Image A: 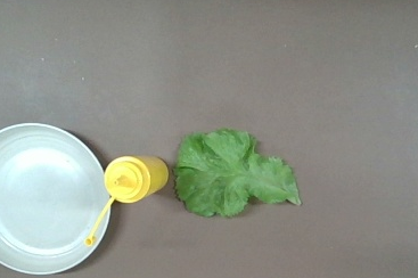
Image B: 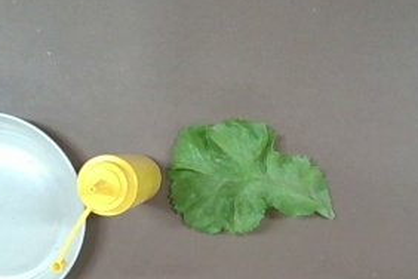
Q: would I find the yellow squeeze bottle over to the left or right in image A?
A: Left.
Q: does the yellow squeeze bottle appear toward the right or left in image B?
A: Left.
